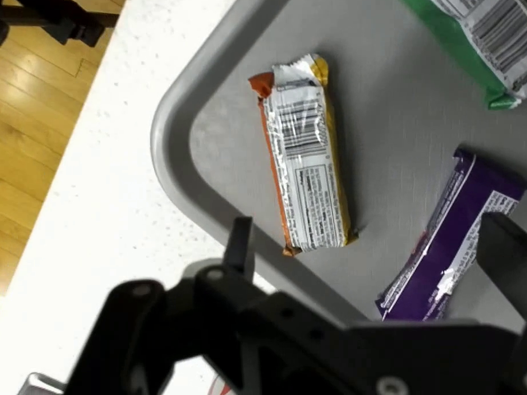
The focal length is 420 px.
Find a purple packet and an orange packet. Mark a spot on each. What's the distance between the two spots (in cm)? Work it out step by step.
Purple packet: pixel (444, 241), depth ≈ 26.0 cm
Orange packet: pixel (307, 160), depth ≈ 24.2 cm
Difference in the image plane ≈ 9.9 cm
Depth difference = 26.0 - 24.2 = 1.8 cm
Total distance = √(difference in the image plane² + depth difference²) = √(9.9² + 1.8²) = 10.1 cm
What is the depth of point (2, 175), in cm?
127.2
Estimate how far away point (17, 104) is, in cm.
118.5
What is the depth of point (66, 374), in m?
0.355
